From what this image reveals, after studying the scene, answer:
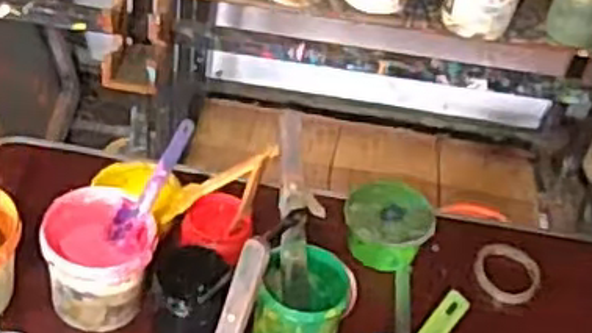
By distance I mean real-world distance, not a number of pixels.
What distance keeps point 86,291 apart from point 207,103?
135.2 cm

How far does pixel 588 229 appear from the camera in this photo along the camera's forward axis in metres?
1.918

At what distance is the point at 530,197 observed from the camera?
6.667 feet

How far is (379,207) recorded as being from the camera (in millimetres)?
1162

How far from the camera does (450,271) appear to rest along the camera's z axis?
3.863 ft

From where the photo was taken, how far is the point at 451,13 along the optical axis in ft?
4.588

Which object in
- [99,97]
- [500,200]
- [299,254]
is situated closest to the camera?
[299,254]

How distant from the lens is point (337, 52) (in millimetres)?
1385

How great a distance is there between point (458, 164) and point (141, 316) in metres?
1.175

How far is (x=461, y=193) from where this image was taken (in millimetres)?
2037

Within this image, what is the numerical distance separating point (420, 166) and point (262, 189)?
1.085 metres

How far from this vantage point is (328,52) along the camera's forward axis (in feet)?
4.532

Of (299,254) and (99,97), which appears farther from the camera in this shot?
(99,97)

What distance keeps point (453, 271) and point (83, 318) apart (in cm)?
47.5

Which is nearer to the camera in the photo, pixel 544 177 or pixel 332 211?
pixel 332 211

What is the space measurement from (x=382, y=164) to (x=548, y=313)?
97.6cm

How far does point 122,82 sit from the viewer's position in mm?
1320

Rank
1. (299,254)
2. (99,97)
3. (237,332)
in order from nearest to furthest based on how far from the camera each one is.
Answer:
(237,332), (299,254), (99,97)

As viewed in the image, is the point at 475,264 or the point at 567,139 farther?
the point at 567,139

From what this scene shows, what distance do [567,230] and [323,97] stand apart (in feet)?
2.237

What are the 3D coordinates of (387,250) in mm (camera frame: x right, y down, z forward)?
(117, 108, 1163)

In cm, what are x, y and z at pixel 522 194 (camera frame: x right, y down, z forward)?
(50.2, 6.3, 203.5)

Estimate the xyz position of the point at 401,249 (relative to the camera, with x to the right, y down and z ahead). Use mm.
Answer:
(137, 108, 1181)
